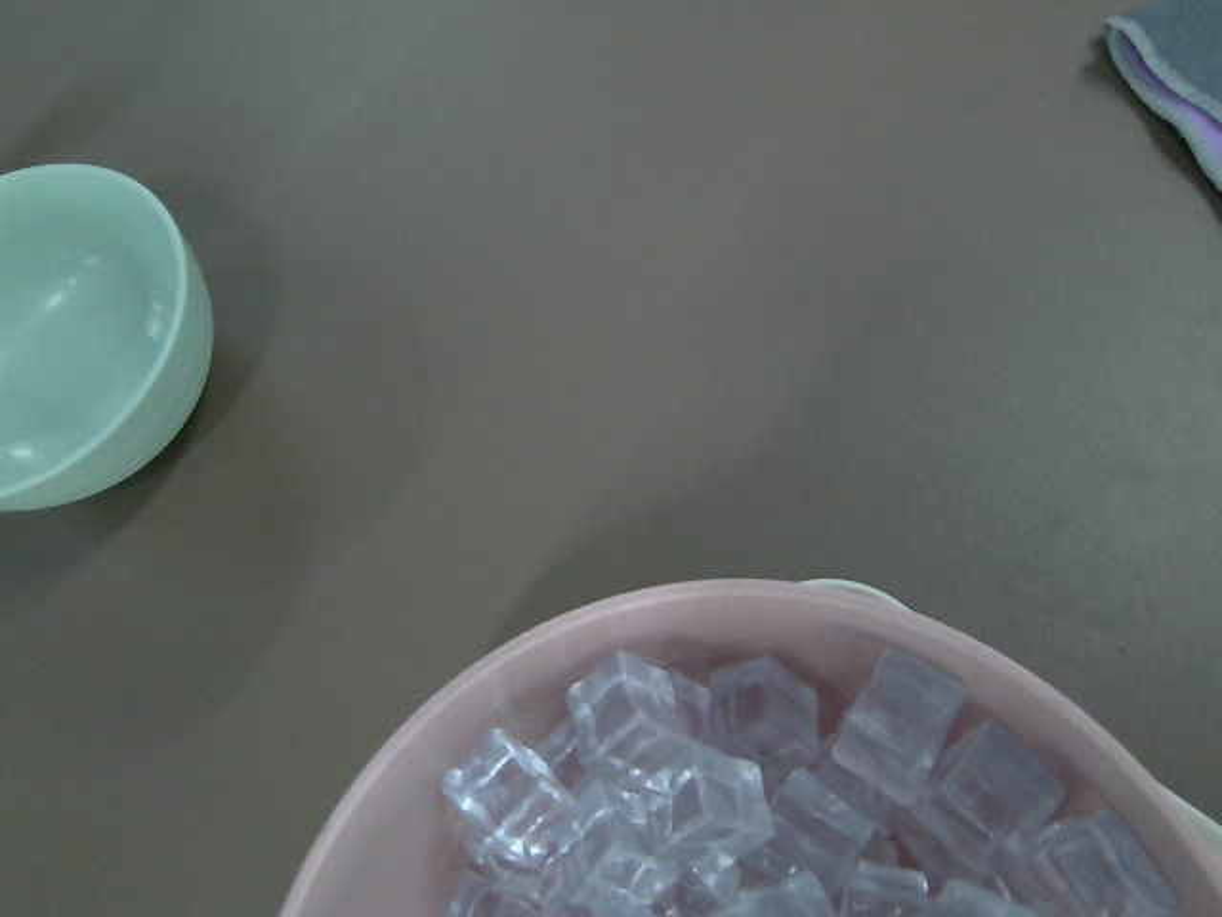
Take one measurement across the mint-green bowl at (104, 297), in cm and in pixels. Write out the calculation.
Real span: about 12.1 cm
Edge pixels: (105, 169), (105, 486)
Span in the image = 486 - 169 = 317 px
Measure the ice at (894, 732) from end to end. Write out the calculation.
Real span: about 3.1 cm
Edge pixels: (865, 780), (934, 668)
Span in the image = sqrt((934 - 865)^2 + (780 - 668)^2) = 132 px
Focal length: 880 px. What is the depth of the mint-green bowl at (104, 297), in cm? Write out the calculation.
Distance from the camera = focal length * real span / span in the image = 880 * 12.1 / 317 = 33.6 cm
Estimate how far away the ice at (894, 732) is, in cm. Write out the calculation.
Distance from the camera = focal length * real span / span in the image = 880 * 3.1 / 132 = 20.7 cm
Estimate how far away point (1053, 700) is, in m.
0.18
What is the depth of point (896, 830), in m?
0.20
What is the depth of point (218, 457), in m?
0.34
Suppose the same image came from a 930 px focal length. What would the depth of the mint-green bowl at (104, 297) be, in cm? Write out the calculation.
Distance from the camera = focal length * real span / span in the image = 930 * 12.1 / 317 = 35.5 cm
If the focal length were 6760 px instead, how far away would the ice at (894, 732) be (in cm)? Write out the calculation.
Distance from the camera = focal length * real span / span in the image = 6760 * 3.1 / 132 = 158.8 cm
